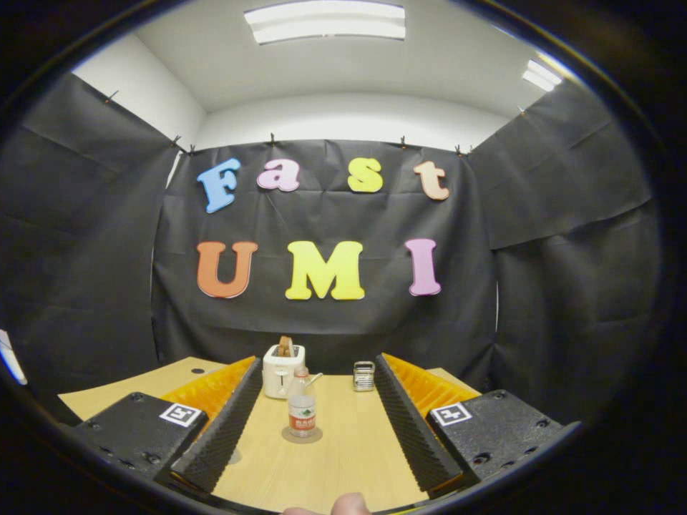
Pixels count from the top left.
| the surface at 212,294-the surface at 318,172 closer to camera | The surface at 212,294 |
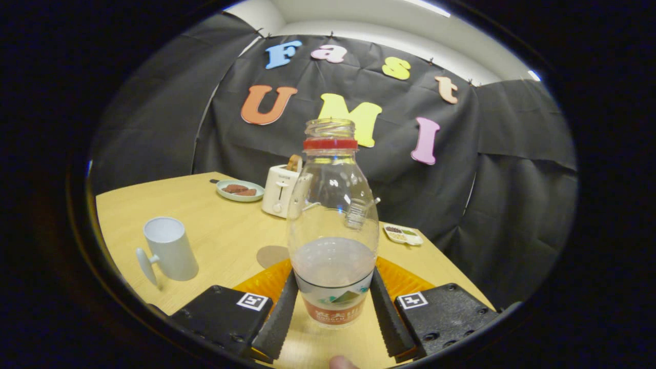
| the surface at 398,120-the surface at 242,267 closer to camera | The surface at 242,267 |
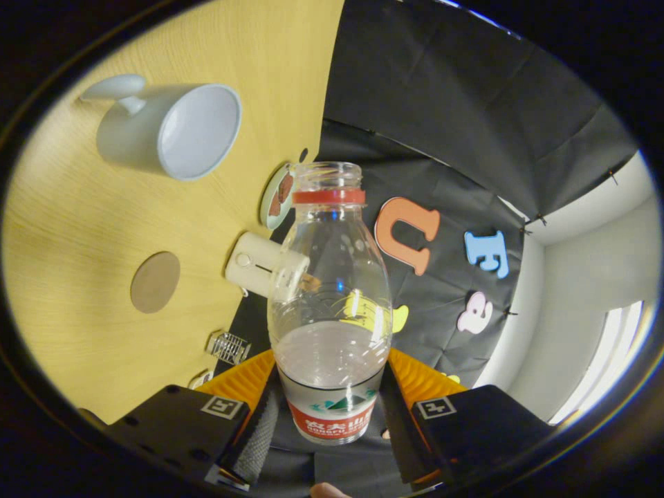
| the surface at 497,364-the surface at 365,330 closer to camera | The surface at 365,330 |
